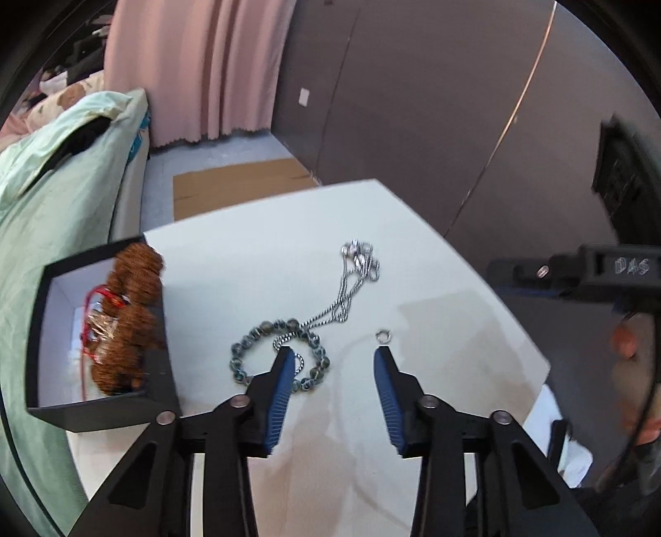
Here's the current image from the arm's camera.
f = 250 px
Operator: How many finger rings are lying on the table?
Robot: One
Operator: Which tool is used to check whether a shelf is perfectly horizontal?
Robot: A spirit level
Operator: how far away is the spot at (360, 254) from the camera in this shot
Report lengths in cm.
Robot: 25.1 cm
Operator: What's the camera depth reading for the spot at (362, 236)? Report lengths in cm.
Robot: 27.5 cm
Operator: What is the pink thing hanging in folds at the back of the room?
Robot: A curtain
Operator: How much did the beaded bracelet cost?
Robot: The photo can't show what the bracelet cost.
